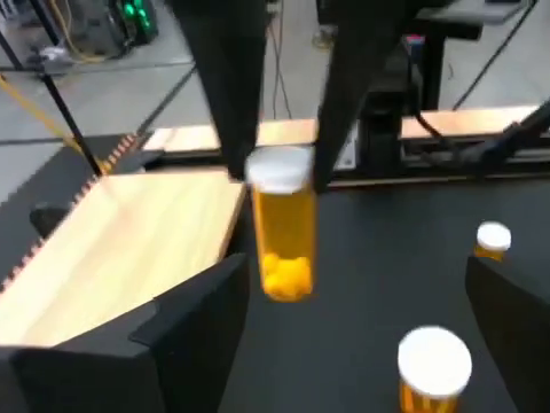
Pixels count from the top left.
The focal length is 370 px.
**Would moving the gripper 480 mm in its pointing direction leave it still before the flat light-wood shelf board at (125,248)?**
No.

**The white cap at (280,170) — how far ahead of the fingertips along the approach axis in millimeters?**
26 mm.

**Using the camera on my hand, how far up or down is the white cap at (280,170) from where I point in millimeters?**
Up: 25 mm.

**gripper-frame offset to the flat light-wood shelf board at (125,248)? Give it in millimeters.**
Left: 205 mm, down: 104 mm and forward: 232 mm.

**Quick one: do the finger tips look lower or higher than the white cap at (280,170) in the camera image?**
Lower.

